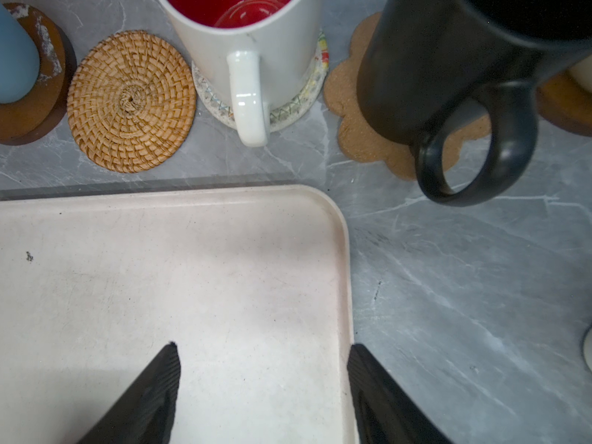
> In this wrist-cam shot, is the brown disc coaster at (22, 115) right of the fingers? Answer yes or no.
No.
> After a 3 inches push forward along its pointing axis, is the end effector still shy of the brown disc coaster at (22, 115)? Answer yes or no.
Yes.
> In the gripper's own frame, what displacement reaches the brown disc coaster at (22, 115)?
Left: 7.7 inches, then up: 2.5 inches, then forward: 6.1 inches.
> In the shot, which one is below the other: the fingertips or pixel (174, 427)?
Pixel (174, 427).
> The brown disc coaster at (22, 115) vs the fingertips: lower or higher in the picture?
Higher.
